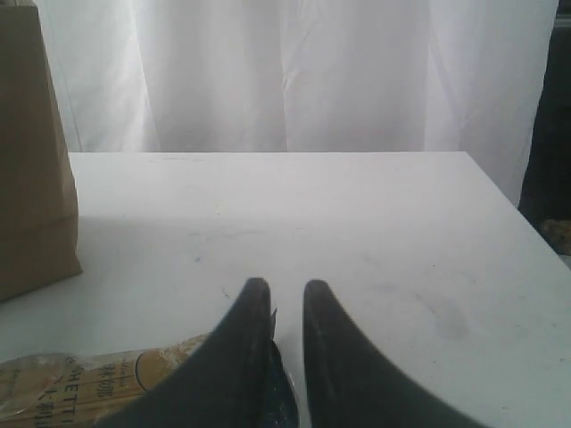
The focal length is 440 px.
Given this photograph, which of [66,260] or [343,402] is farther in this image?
[66,260]

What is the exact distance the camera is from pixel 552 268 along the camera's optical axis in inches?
17.95

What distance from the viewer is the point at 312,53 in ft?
2.363

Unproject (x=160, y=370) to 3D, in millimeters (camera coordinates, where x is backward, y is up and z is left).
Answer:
(-303, -124, 83)

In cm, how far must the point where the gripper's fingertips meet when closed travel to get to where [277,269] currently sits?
34.9

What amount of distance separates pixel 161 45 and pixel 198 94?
0.325 ft

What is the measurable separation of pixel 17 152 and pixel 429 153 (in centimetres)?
58.8

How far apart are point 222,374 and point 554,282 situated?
462 mm

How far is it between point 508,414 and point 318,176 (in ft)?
1.340

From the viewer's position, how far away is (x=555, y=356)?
35.6cm

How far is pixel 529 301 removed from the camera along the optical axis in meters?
0.413

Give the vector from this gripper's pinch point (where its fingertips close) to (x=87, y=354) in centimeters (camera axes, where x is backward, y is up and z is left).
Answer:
(-25.0, -10.3, 16.1)

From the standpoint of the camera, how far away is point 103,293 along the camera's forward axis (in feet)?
1.438

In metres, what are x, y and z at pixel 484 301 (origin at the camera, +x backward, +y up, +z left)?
(-0.414, -0.105, -0.189)

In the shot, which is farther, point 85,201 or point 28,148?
point 85,201

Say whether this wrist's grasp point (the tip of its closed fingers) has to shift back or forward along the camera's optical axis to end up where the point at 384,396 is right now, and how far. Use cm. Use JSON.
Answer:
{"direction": "back", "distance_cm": 5.3}

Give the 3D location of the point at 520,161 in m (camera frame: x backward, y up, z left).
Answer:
(-0.754, 0.047, -0.405)

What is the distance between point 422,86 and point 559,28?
0.242m

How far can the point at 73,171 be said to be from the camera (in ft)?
2.323

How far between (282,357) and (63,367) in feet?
0.533

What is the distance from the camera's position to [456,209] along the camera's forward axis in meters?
0.565

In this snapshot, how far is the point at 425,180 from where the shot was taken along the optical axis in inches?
25.31

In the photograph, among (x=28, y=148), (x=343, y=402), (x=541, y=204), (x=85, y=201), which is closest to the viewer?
(x=343, y=402)

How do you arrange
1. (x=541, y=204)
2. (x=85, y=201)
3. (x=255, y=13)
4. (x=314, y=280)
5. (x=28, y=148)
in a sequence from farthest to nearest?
(x=541, y=204) > (x=255, y=13) > (x=85, y=201) > (x=314, y=280) > (x=28, y=148)

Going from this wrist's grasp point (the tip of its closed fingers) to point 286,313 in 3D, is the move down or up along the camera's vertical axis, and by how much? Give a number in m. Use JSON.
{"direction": "down", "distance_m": 0.080}

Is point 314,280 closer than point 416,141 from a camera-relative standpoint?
Yes

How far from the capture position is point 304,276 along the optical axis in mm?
454
